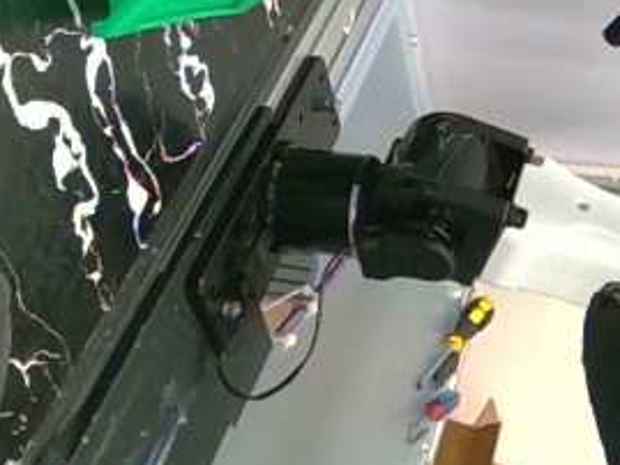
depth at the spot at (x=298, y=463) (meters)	0.708
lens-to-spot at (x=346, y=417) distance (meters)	0.796
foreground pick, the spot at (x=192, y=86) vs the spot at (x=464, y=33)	spot at (x=192, y=86)
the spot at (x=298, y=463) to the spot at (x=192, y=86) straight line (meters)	0.312
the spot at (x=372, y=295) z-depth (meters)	0.820
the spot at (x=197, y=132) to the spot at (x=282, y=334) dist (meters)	0.180
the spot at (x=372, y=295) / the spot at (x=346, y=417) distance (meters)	0.100
